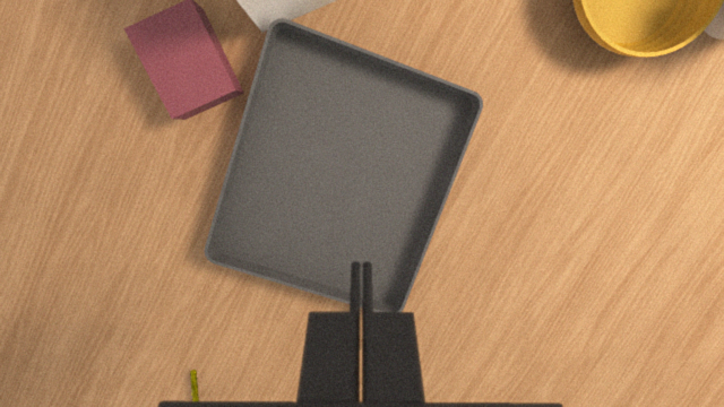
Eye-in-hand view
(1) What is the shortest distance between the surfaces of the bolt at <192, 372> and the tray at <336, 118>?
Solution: 10cm
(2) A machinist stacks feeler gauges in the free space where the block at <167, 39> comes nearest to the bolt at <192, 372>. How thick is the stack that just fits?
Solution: 20cm
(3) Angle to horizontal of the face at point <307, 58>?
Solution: 0°
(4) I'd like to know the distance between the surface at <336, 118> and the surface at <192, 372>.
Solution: 23cm
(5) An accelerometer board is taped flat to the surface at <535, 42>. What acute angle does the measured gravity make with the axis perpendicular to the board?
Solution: 0°
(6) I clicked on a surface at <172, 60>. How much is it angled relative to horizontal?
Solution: 0°
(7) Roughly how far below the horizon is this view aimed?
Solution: 78°
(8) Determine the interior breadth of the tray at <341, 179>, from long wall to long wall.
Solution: 15cm
